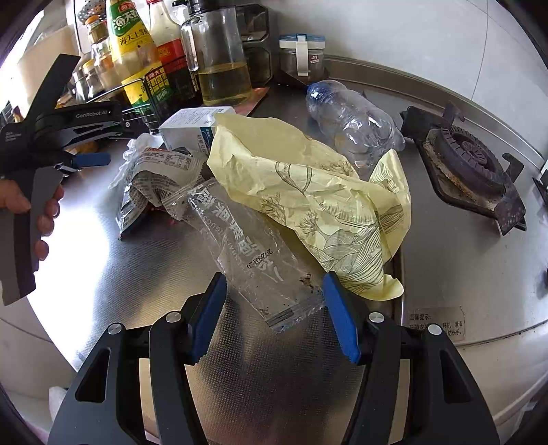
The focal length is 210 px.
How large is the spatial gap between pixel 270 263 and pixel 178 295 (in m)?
0.07

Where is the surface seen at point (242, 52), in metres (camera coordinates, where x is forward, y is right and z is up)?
(0.220, -0.044, 0.243)

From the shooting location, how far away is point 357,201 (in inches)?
3.50

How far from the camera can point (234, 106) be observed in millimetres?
274

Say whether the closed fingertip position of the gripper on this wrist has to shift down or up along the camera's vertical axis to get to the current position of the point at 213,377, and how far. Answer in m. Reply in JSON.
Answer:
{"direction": "down", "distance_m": 0.053}

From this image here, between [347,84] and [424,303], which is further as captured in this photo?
[347,84]

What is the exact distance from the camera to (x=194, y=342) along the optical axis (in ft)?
0.20

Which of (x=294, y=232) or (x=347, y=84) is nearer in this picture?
(x=294, y=232)

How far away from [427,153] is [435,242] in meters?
0.13

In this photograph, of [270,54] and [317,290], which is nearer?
[317,290]

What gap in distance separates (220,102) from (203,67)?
6.4 cm

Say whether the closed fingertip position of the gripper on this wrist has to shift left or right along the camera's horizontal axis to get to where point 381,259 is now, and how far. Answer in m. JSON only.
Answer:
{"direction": "right", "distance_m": 0.054}

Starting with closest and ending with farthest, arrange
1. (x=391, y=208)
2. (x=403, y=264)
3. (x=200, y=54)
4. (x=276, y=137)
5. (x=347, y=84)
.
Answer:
(x=391, y=208) < (x=403, y=264) < (x=276, y=137) < (x=200, y=54) < (x=347, y=84)

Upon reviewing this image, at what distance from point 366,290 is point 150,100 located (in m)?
0.32

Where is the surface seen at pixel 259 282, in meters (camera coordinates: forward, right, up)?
(0.125, -0.008, -0.035)

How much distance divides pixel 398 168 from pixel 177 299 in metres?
0.17

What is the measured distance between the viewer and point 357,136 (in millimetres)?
145

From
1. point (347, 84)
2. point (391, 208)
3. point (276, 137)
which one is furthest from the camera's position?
point (347, 84)

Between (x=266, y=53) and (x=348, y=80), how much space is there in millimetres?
189

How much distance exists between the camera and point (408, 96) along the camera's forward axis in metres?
0.33

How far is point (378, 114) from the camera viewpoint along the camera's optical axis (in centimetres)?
13.8

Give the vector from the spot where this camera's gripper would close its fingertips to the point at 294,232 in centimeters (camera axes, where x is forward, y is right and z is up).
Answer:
(1.2, 1.3, 3.2)

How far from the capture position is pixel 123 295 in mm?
127

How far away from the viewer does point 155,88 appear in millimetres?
214

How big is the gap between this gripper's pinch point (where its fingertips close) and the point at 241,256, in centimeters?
2.7

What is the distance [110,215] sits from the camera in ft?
0.58

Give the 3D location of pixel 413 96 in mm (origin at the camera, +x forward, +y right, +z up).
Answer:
(329, 315, 291)
